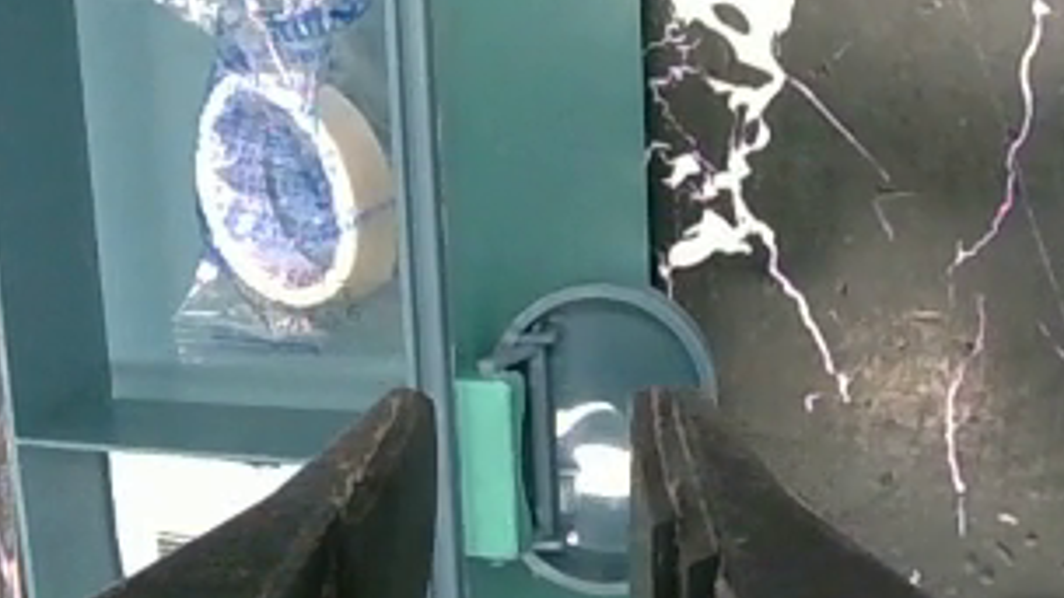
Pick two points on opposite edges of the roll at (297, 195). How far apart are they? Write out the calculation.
Actual size ≈ 3.4 cm
Edges: (297, 85), (297, 309)
Size in the image = 309 - 85 = 224 px
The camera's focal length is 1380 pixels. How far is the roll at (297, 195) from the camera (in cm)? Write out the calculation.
Depth = focal length · actual size / size in the image = 1380 · 3.4 / 224 = 20.9 cm
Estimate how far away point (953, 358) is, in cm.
29.9
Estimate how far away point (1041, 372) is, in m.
0.294
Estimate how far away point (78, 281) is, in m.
0.234
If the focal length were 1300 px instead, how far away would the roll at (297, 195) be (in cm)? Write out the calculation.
Depth = focal length · actual size / size in the image = 1300 · 3.4 / 224 = 19.7 cm
